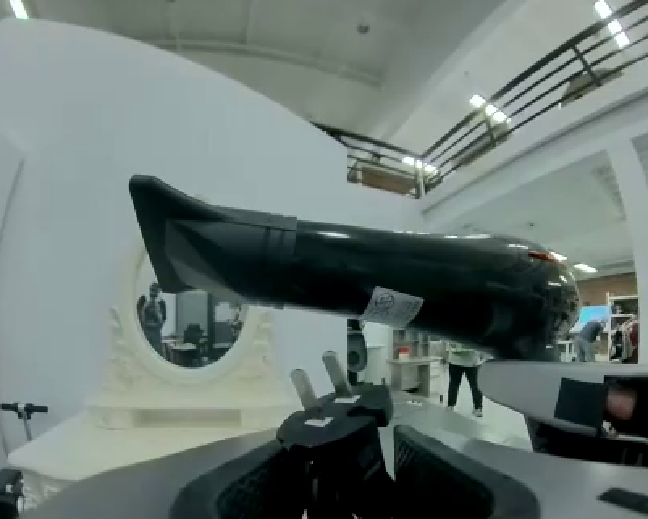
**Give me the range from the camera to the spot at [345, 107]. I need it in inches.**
175.3

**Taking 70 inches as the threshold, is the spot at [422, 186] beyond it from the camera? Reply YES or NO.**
YES

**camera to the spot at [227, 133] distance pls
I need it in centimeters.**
107.5

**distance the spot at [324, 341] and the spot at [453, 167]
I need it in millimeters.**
3370

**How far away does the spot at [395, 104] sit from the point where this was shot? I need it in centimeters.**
418.8

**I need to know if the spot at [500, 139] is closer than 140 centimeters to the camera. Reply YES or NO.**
NO

